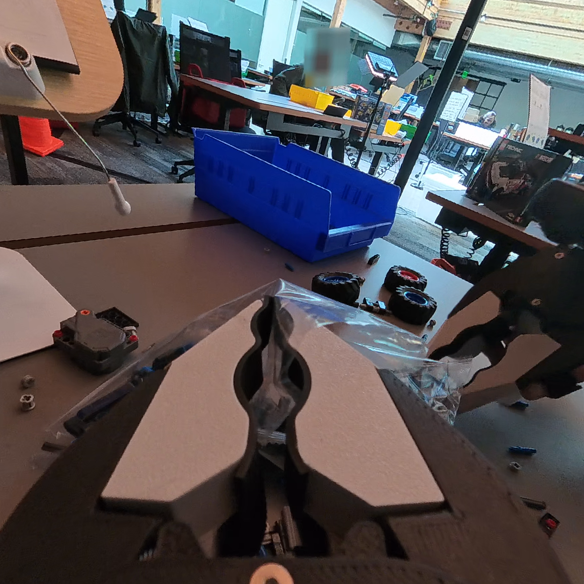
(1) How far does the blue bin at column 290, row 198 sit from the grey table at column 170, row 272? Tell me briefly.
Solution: They're about 0.203 meters apart.
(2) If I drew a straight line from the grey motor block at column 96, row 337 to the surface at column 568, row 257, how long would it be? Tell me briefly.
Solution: Looks like 0.358 meters.
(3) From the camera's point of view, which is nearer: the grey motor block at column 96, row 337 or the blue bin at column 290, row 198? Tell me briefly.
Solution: That's the grey motor block.
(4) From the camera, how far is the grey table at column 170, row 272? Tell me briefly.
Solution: Approximately 0.402 meters.
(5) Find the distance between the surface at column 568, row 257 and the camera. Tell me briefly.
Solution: The camera is 0.291 meters from the surface at column 568, row 257.
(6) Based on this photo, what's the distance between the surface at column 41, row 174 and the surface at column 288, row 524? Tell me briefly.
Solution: About 2.964 meters, straight-line.
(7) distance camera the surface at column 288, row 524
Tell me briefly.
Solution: About 0.191 meters from the camera.
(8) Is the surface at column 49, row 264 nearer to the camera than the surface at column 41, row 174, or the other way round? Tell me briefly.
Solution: The nearer one is the surface at column 49, row 264.
